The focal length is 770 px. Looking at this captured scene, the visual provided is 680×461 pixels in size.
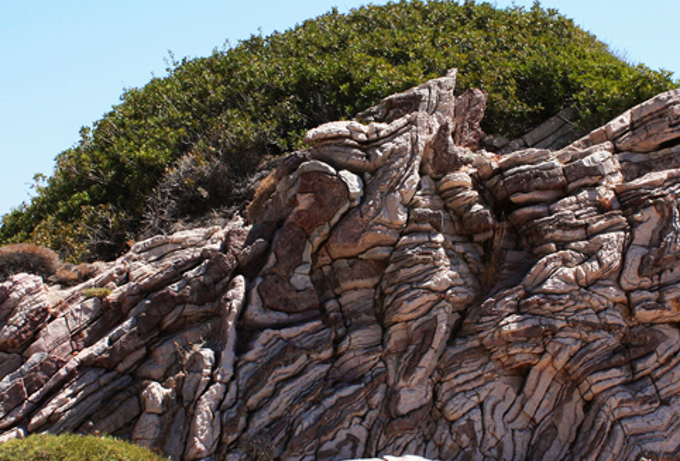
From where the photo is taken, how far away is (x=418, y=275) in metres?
17.0

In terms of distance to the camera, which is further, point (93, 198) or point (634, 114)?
point (93, 198)

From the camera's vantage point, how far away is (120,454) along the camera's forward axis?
39.6ft

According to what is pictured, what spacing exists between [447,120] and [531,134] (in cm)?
512

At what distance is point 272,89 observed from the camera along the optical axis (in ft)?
89.8

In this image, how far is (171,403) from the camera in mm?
15653

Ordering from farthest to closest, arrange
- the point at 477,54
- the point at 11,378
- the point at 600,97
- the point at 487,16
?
the point at 487,16 > the point at 477,54 > the point at 600,97 > the point at 11,378

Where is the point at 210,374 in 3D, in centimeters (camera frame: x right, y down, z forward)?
(-266, 296, 1569)

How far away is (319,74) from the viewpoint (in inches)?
1035

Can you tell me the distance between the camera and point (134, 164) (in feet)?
87.4

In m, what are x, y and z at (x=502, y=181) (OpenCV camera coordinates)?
(3.77, -1.14, 17.88)

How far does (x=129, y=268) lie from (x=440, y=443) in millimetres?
8244

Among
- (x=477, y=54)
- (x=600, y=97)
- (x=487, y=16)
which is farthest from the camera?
(x=487, y=16)

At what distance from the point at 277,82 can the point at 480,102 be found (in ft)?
27.0

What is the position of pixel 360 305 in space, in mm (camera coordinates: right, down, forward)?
(460, 1693, 17363)

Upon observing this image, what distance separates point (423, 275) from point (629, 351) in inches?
180

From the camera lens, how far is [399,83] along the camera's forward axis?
24378mm

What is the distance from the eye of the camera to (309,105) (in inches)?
1026

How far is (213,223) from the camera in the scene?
74.4ft

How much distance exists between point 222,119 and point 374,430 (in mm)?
13826

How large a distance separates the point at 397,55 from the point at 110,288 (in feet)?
47.1

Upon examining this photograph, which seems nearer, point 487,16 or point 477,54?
point 477,54

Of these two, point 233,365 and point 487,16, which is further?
point 487,16
